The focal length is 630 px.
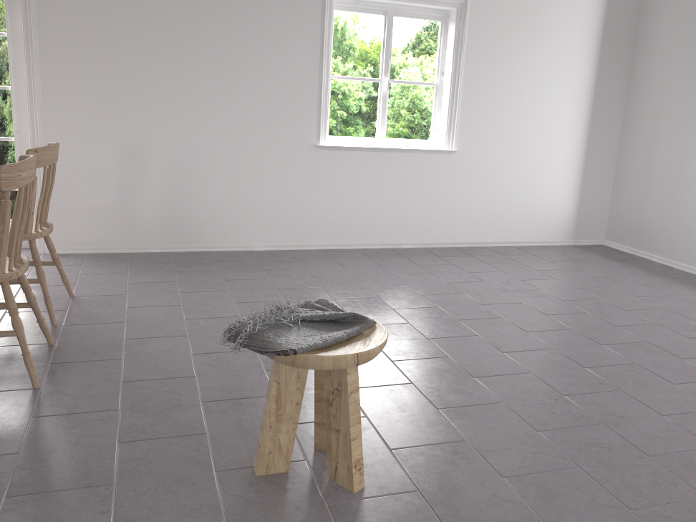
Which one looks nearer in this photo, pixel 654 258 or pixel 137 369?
pixel 137 369

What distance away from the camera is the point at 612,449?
233 centimetres

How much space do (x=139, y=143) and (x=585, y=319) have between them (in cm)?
332

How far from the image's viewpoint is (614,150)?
5.97m

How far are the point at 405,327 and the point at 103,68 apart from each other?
2.85 meters

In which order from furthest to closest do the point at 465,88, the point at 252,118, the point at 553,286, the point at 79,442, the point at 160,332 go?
1. the point at 465,88
2. the point at 252,118
3. the point at 553,286
4. the point at 160,332
5. the point at 79,442

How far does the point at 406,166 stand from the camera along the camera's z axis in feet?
17.6

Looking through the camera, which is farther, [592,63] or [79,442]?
[592,63]

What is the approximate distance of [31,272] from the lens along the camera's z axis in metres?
4.18

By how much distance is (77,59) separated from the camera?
4.43 meters

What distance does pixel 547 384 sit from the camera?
9.39ft

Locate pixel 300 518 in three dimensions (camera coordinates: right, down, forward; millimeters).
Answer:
(-138, 750, 1848)

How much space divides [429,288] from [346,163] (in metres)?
1.45

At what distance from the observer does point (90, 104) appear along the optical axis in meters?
4.53

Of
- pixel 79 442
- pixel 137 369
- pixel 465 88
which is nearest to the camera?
pixel 79 442

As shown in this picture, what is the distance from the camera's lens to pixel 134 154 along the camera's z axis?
15.4ft

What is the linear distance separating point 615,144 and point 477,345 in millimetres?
3573

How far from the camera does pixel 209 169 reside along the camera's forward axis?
4.88 metres

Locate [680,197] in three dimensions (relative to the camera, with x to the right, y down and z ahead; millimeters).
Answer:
(2785, -528, 5293)

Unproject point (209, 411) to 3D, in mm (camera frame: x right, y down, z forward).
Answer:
(-534, 580, 2454)

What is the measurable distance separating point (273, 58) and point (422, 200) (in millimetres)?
1714

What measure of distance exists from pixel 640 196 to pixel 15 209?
506 centimetres

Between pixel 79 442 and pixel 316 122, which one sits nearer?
pixel 79 442
